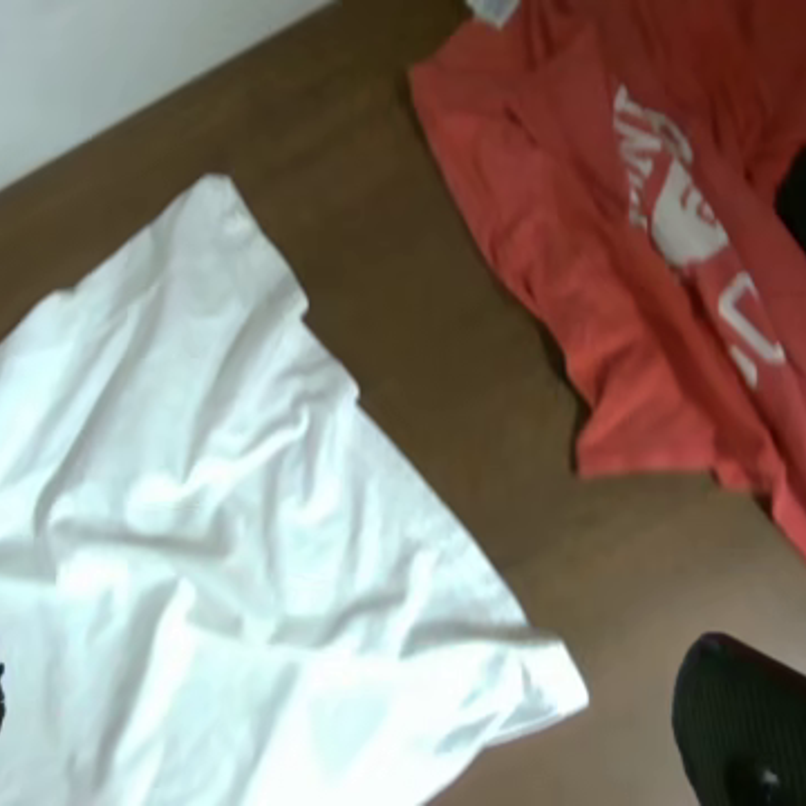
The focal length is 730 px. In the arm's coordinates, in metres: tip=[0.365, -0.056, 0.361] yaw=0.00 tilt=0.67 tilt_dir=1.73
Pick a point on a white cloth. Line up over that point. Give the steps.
White cloth: at (142, 500)
Going straight down, the gripper lands at: (410, 593)
Gap right in the image ≈ -0.177 m
Gap up in the image ≈ 0.058 m
Image right, in the arm's axes = (cos(yaw), sin(yaw)) = (cos(0.00), sin(0.00)) = (1.000, 0.000)
Image up, in the arm's axes = (-sin(yaw), cos(yaw)) = (0.000, 1.000)
Move = gap right × image right + gap up × image up = -0.177 × (1.000, 0.000) + 0.058 × (0.000, 1.000) = (-0.177, 0.058) m
New position = tip + move = (0.365, -0.056) + (-0.177, 0.058) = (0.188, 0.002) m
Length of the move = √((-0.177)² + 0.058²) = 0.186 m
Already lined up (within 0.02 m)? 0.186 ≥ 0.02, so no
